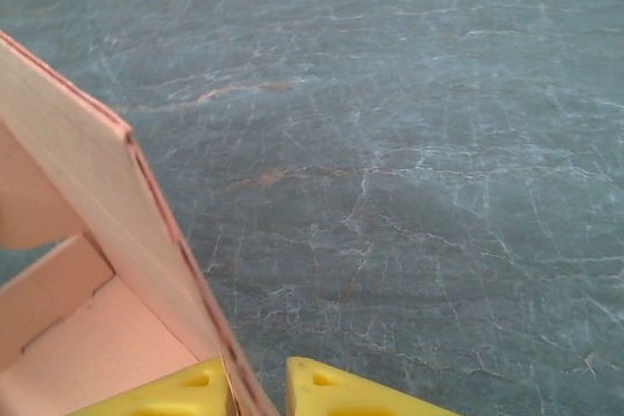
In the left-right direction, the salmon-orange thin cardboard paper box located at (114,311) is displaced from the claw by 8 cm to the left.
The salmon-orange thin cardboard paper box lies ahead of the gripper tips, along the gripper axis, by 13 cm.
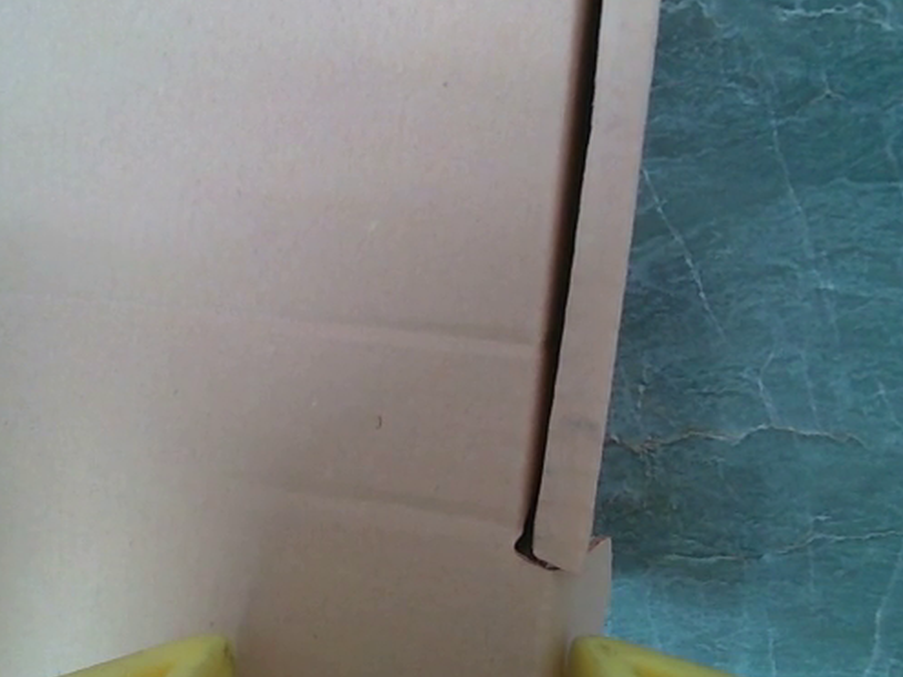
The salmon-orange thin cardboard paper box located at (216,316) lies ahead of the gripper tips, along the gripper axis, by 2 cm.
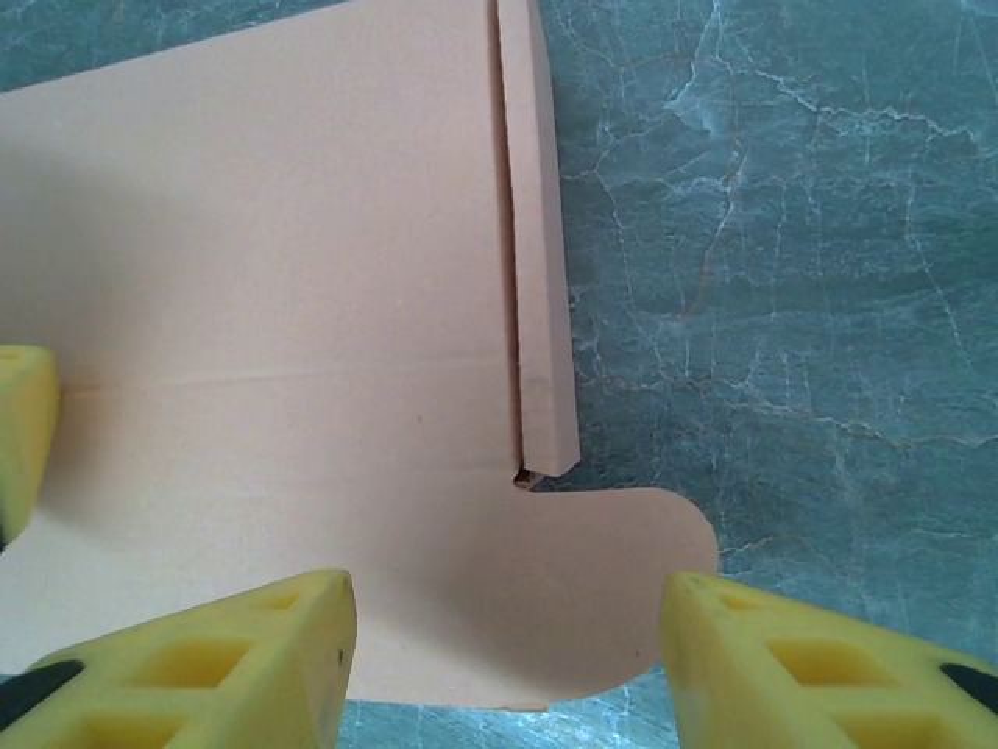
The salmon-orange thin cardboard paper box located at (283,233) lies ahead of the gripper tips, along the gripper axis, by 6 cm.
